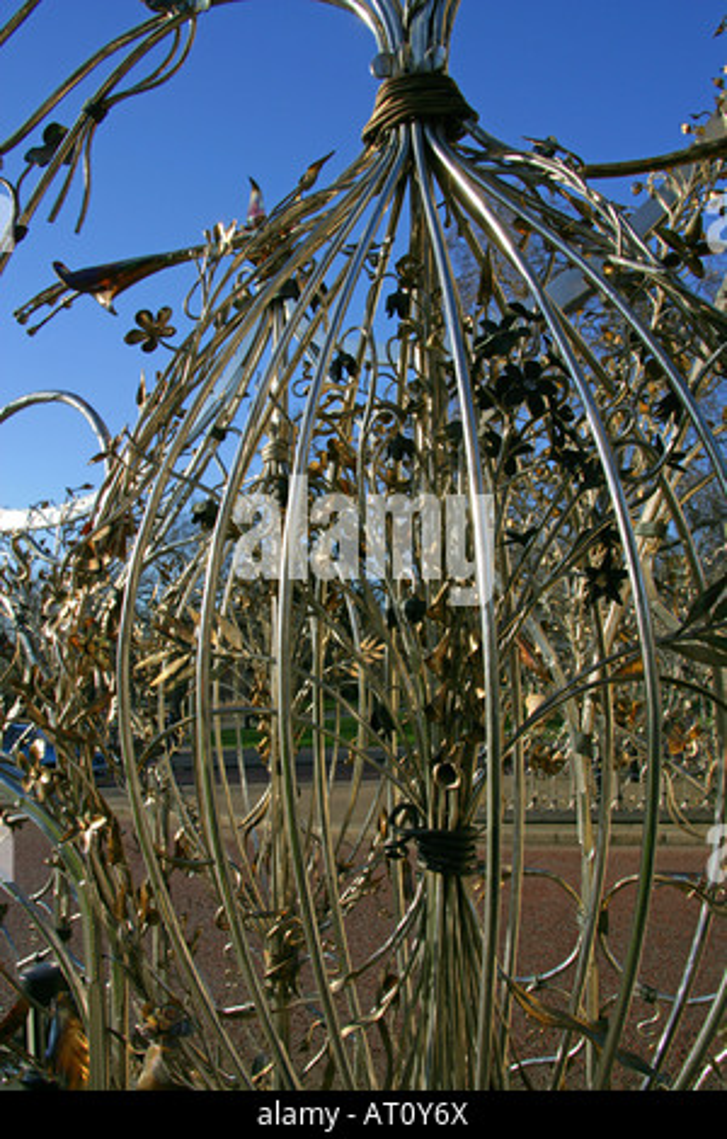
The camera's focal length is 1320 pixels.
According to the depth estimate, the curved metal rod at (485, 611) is one hundred forty-four centimetres from the camera.
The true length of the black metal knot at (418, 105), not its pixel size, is thirteen centimetres.
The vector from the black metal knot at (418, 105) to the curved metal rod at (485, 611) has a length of seventy-five centimetres.
